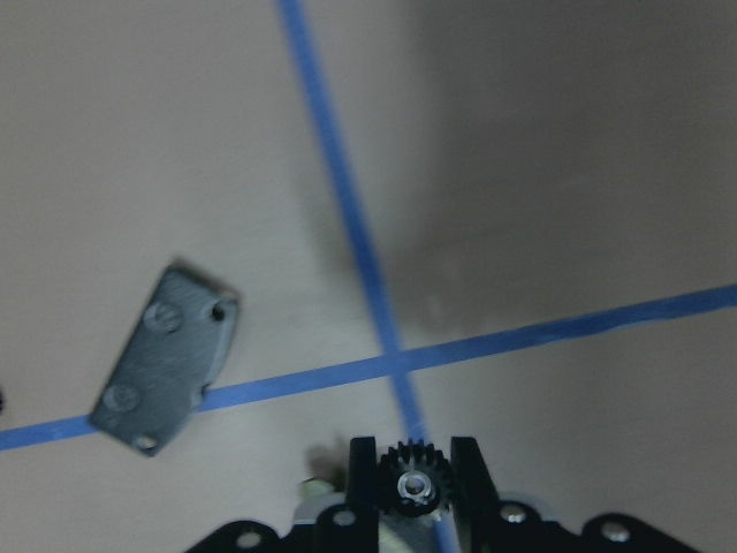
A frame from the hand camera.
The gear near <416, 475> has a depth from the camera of 0.14 m.
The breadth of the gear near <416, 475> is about 0.02 m.
